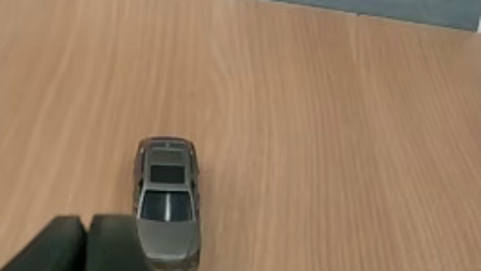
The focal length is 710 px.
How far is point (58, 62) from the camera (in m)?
0.367
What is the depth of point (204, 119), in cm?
34.5
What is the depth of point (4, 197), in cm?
28.8
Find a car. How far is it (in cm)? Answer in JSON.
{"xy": [164, 159], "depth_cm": 28.7}
